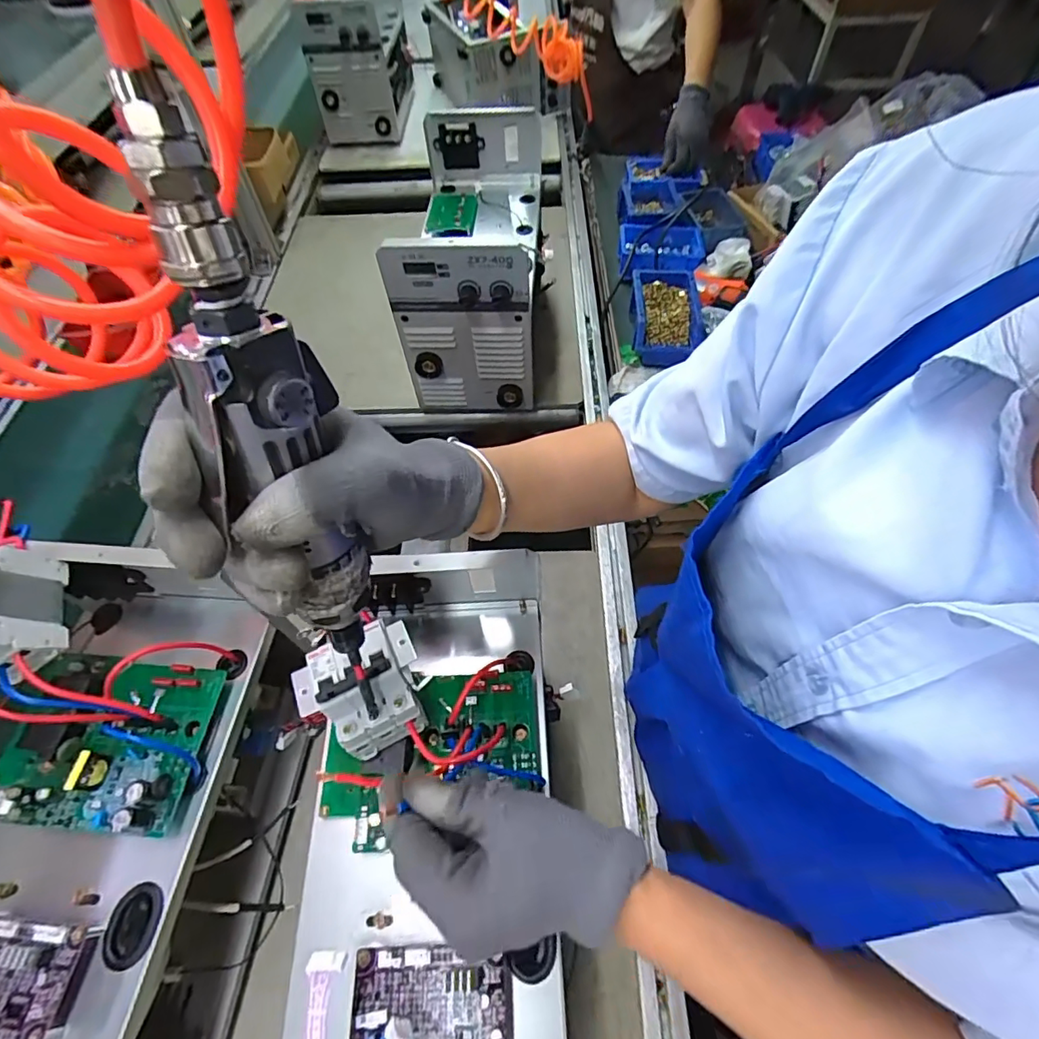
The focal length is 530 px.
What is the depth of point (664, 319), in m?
0.841
